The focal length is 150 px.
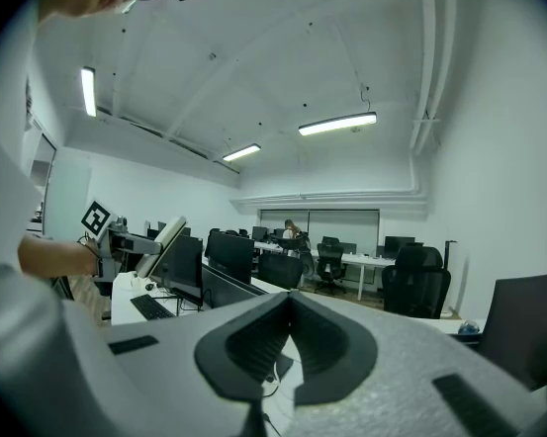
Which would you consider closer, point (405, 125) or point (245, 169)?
point (405, 125)

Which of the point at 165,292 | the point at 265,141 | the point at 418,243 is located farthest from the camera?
the point at 265,141

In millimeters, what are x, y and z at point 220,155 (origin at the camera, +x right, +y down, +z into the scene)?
(-1651, -1909, 4280)

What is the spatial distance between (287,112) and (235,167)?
337.9cm

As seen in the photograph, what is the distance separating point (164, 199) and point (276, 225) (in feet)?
10.970

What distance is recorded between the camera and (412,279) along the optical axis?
763 mm

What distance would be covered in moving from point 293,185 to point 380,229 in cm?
252.4

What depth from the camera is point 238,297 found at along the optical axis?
0.674m

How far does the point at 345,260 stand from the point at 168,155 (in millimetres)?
5124

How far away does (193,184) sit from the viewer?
13.845ft

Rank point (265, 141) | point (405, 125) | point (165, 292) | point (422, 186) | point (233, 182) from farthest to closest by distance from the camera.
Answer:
1. point (233, 182)
2. point (265, 141)
3. point (422, 186)
4. point (405, 125)
5. point (165, 292)

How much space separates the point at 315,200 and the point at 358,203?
1100 mm

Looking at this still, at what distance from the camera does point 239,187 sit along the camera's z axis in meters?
5.609

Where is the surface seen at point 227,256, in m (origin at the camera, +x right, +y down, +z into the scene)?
(-0.356, 0.289, 1.102)

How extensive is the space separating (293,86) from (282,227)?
11.941ft

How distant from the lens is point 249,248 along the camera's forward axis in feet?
3.061

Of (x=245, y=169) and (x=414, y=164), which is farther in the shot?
(x=245, y=169)

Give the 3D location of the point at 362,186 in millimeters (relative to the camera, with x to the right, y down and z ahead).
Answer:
(1996, -735, 2975)

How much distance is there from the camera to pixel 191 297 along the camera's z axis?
2.405ft

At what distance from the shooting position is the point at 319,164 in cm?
365.0

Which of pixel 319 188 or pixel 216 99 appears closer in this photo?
pixel 216 99

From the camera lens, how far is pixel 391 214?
104.14 inches

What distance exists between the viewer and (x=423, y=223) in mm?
2162
